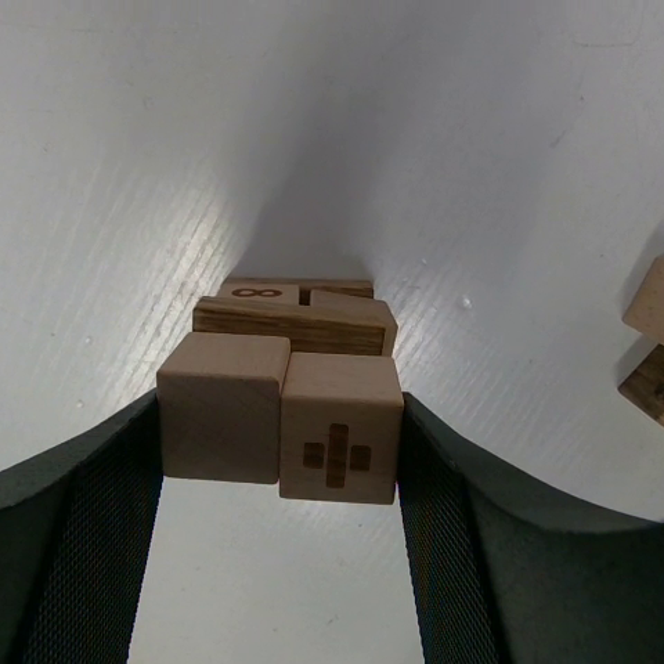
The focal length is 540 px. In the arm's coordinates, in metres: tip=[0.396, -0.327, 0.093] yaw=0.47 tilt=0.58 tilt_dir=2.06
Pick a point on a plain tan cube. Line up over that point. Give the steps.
Plain tan cube: at (219, 383)
Going straight down, the gripper lands at: (280, 399)
Gap right in the image ≈ -0.014 m
Gap up in the image ≈ 0.010 m
Image right, in the arm's axes = (cos(yaw), sin(yaw)) = (cos(0.47), sin(0.47)) = (0.892, 0.453)
Image up, in the arm's axes = (-sin(yaw), cos(yaw)) = (-0.453, 0.892)
Move = gap right * image right + gap up * image up = -0.014 * (0.892, 0.453) + 0.010 * (-0.453, 0.892) = (-0.017, 0.003) m
Goal = tip + move = (0.396, -0.327) + (-0.017, 0.003) = (0.379, -0.324) m
Length of the move = sqrt((-0.017)^2 + 0.003^2) = 0.017 m
Already lined up (within 0.02 m)? 0.017 < 0.02, so yes
